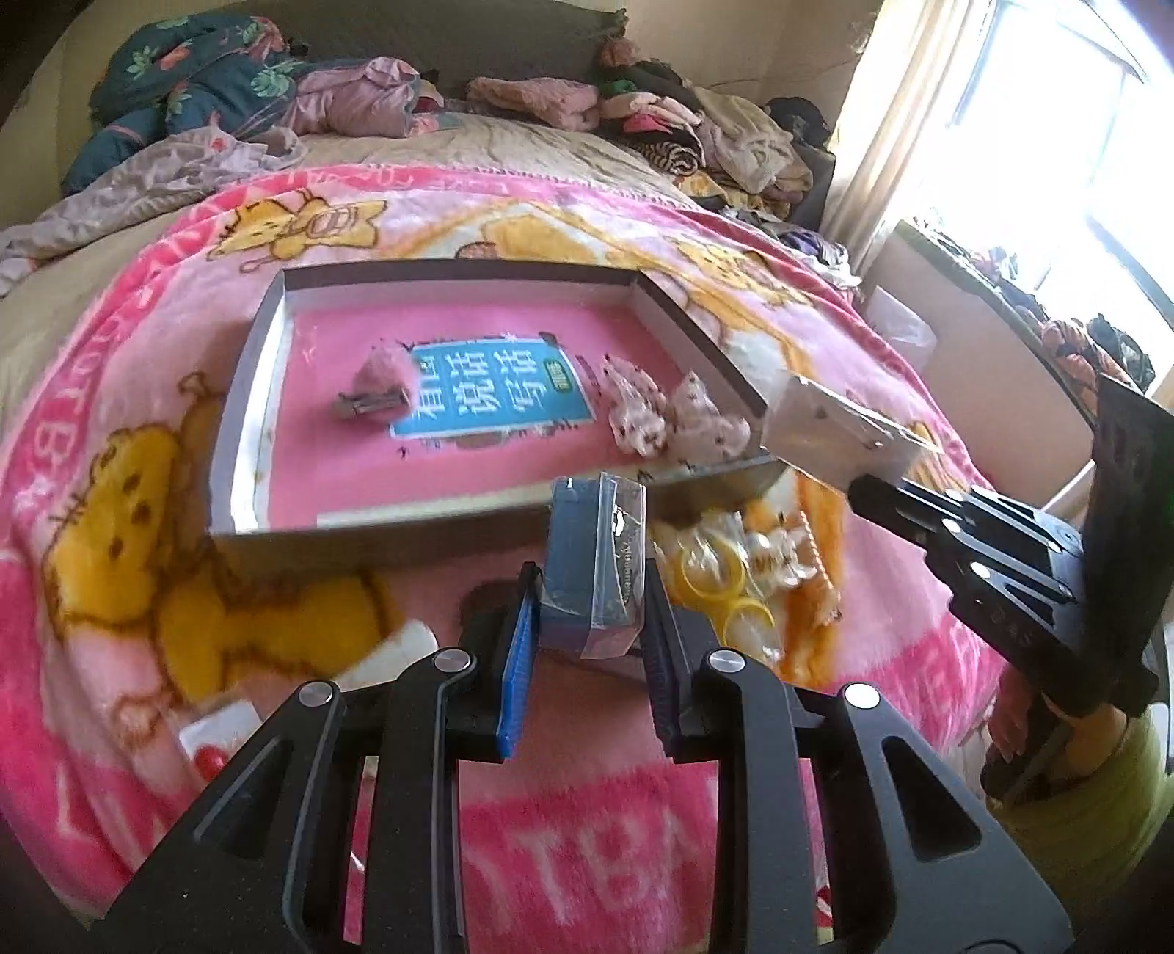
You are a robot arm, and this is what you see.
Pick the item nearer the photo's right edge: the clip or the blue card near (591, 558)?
The blue card.
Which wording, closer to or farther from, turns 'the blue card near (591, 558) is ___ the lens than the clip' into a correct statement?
Closer to.
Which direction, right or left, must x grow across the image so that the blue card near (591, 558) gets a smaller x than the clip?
Left.
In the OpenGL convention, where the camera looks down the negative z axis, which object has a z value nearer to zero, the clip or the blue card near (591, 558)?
The blue card.
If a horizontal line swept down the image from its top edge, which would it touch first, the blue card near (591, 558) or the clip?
The clip.
